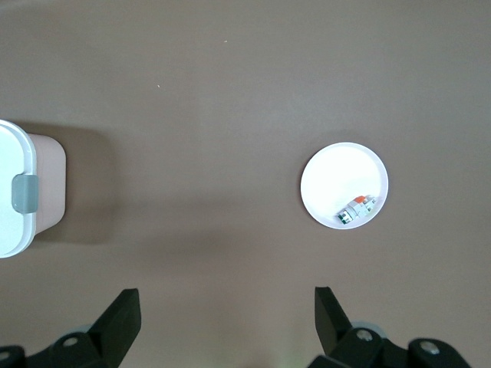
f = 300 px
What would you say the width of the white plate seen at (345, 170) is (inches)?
About 7.3 in.
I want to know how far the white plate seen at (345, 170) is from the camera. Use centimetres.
Estimated at 63.4 cm.
